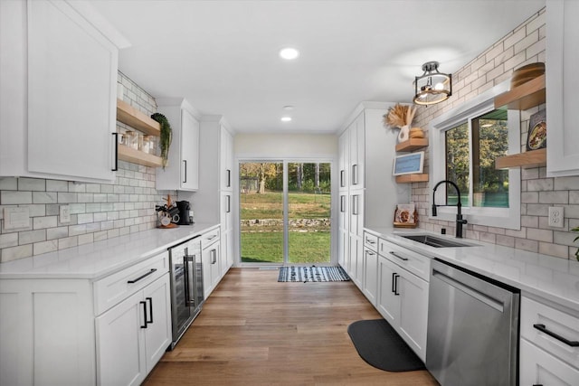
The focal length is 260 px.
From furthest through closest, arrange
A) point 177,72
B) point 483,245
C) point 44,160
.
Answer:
point 177,72
point 483,245
point 44,160

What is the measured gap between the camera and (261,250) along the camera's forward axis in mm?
4875

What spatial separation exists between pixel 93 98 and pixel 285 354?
7.65 ft

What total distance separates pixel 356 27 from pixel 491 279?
1768mm

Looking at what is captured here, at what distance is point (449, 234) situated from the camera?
8.43 feet

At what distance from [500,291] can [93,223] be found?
2.75m

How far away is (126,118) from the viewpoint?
244cm

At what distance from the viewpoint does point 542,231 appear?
1.68 metres

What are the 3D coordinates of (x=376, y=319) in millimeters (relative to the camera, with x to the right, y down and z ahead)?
(903, 1310, 2732)

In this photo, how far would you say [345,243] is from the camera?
4.29 metres

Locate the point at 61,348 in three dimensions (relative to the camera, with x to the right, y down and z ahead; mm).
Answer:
(-1108, 758, 1286)

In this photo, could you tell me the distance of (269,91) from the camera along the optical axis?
2.97 meters

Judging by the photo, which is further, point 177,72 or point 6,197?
point 177,72

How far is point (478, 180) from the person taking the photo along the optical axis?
235 centimetres

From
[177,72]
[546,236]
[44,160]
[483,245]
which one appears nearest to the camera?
[44,160]

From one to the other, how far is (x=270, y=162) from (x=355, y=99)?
2.09 metres

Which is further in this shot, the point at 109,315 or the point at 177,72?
the point at 177,72

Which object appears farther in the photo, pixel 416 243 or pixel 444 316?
pixel 416 243

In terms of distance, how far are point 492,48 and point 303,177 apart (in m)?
3.22

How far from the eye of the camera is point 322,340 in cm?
236

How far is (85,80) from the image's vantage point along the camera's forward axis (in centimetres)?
163

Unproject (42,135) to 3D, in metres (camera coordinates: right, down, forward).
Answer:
(-1.27, -0.30, 1.36)

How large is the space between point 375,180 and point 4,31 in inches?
126
